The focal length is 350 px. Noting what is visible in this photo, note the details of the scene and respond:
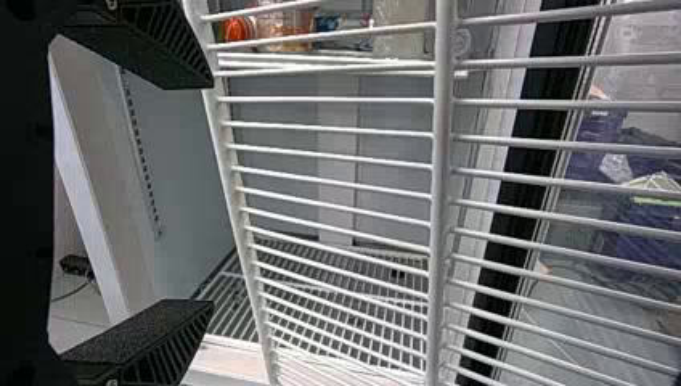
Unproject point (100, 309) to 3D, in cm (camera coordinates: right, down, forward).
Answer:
(-76.7, 36.9, 107.9)

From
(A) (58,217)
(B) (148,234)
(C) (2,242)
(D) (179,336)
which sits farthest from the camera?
(A) (58,217)

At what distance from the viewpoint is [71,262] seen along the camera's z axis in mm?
1208

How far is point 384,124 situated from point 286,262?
0.386 metres

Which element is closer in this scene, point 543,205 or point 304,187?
point 543,205

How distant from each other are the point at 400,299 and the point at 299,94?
1.559ft

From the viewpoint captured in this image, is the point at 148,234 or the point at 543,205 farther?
the point at 148,234

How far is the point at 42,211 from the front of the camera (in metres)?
0.070

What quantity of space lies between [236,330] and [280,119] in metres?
0.444

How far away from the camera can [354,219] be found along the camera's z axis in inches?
33.40

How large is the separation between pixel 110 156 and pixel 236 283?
0.369 metres

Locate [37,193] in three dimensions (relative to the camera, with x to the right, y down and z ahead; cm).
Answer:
(-6.2, 0.0, 6.9)

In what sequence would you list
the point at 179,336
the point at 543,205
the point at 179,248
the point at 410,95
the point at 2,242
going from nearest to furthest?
1. the point at 2,242
2. the point at 179,336
3. the point at 543,205
4. the point at 179,248
5. the point at 410,95

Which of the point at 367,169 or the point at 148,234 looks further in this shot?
the point at 367,169

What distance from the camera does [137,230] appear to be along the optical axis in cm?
52.5

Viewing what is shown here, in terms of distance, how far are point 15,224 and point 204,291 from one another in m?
0.702

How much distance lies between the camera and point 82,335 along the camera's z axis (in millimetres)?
990

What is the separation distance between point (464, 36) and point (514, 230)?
216 millimetres

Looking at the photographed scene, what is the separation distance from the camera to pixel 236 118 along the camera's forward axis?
79.0 cm

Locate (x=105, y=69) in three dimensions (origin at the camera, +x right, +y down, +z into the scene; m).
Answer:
(-0.307, -0.155, 0.441)

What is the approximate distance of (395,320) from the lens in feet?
2.152

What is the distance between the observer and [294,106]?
0.765 meters

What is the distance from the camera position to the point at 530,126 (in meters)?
0.255
